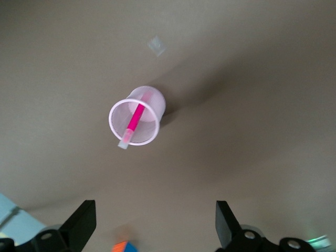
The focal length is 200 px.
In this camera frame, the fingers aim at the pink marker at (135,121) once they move up.
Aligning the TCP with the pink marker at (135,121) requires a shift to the left.
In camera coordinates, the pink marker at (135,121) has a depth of 33.8 centimeters.
